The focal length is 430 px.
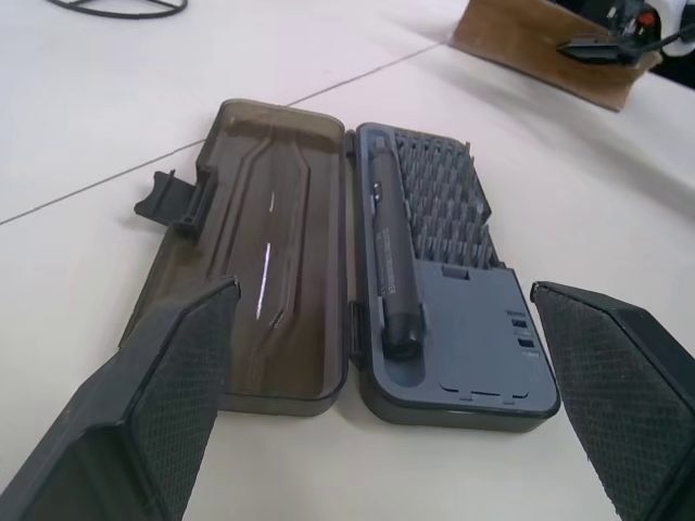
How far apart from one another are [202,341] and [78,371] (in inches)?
4.14

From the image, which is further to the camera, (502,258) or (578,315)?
(502,258)

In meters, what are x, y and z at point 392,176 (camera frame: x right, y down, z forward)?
(0.025, -0.047, 0.235)

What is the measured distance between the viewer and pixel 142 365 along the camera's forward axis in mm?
63

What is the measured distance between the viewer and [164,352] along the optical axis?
66mm

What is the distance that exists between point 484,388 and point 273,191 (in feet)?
0.48

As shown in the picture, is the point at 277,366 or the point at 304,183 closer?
the point at 277,366

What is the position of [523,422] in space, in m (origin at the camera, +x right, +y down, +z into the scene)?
(0.068, 0.062, 0.165)

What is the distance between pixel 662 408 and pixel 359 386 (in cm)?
12.1

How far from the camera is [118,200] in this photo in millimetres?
218

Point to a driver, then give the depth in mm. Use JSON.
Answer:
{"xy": [393, 271], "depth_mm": 185}

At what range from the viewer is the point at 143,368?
0.205 feet

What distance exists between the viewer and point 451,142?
0.29m

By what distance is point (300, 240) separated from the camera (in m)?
0.21

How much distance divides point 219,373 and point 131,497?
0.101ft

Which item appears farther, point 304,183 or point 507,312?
point 304,183

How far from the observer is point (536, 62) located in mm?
482

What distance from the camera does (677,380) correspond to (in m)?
0.06
